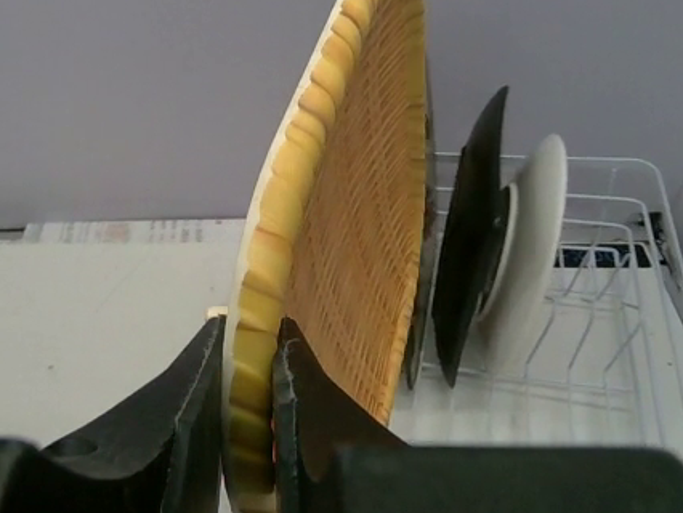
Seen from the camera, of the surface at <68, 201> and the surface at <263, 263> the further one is the surface at <68, 201>.
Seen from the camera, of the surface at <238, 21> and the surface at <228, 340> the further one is the surface at <238, 21>.
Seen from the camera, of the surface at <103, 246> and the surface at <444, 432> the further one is the surface at <103, 246>.
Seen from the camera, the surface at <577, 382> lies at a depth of 0.567 m.
